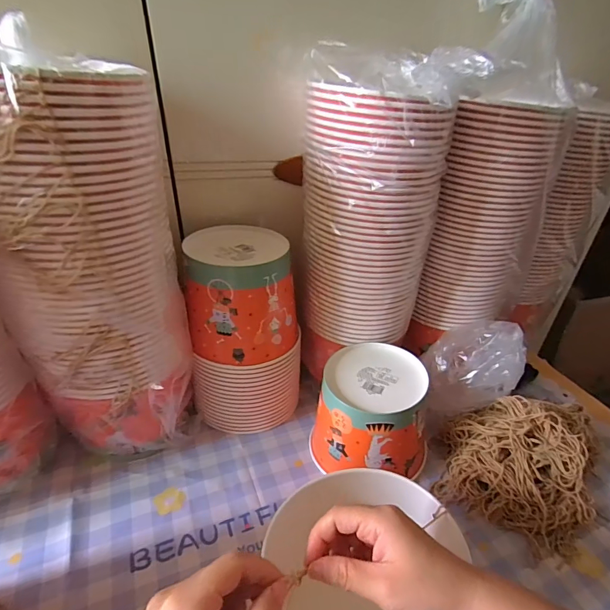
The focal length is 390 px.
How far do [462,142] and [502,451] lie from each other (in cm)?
38.9

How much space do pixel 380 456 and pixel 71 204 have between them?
40.4 centimetres

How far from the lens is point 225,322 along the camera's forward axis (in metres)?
0.489

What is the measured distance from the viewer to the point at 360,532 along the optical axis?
0.252 metres

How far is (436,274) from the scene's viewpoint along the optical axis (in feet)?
1.859

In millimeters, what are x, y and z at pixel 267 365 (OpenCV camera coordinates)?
(-47, 86, 539)

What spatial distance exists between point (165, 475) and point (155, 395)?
0.132m

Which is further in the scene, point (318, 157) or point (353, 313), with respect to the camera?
point (353, 313)

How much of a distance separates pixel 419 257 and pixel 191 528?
43.1 centimetres

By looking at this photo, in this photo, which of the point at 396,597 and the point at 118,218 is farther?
the point at 118,218

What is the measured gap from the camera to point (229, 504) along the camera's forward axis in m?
0.481

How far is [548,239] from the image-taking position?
2.008 ft

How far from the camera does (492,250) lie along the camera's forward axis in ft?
1.735

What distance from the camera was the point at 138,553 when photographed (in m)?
0.430

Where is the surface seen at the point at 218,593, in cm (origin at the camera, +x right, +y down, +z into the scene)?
(-4.7, 16.1, 21.0)

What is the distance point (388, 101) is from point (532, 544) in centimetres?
52.1

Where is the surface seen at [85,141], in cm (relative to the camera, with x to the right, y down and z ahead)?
(-17.0, -12.6, 34.2)

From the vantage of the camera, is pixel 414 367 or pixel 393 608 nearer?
pixel 393 608

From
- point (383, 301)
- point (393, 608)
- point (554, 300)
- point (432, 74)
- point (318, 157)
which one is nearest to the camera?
point (393, 608)

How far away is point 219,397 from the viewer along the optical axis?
0.567m

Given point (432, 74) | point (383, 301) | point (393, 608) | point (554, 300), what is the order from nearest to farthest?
point (393, 608) → point (432, 74) → point (383, 301) → point (554, 300)

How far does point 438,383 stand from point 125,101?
1.520 ft

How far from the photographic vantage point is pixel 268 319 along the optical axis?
500 millimetres
